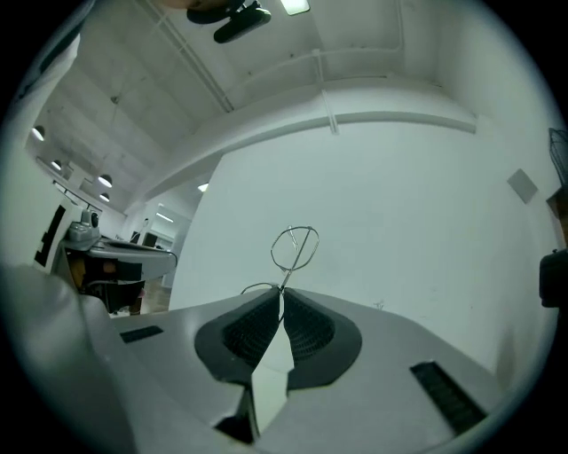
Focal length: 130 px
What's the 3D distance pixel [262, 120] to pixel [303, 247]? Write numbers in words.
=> One hundred twenty-seven centimetres
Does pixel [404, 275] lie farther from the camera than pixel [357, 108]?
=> No
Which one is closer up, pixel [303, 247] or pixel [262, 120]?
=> Pixel [303, 247]
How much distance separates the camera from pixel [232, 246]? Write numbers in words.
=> Sixty-six centimetres
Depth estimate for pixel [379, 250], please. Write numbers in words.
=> Forty-two centimetres
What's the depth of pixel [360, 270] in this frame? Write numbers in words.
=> Forty-one centimetres
